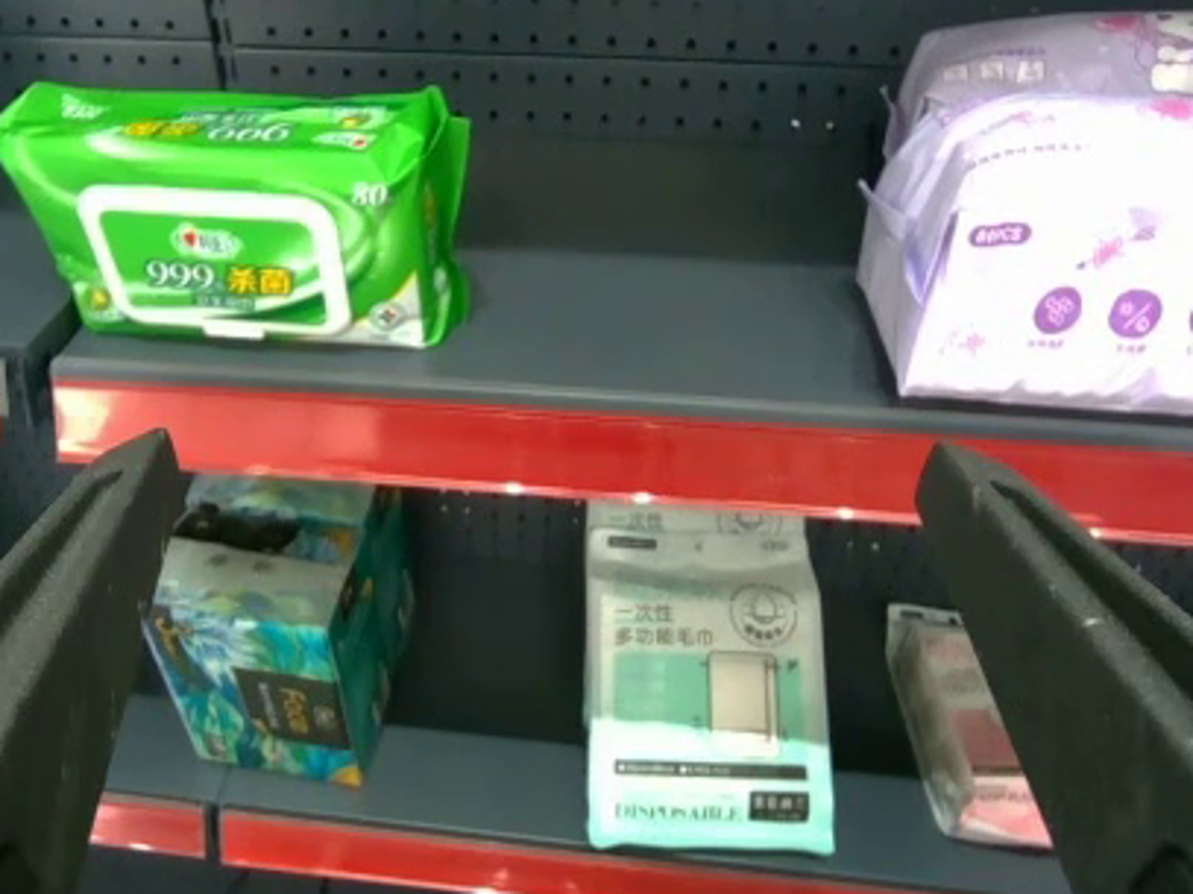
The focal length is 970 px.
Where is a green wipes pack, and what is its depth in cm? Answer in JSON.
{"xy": [227, 212], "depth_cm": 39.8}
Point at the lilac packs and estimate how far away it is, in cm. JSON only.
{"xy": [1144, 221], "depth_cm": 36.3}
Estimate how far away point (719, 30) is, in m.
0.58
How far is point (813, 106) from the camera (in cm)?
60.4
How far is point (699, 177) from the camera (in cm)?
59.5
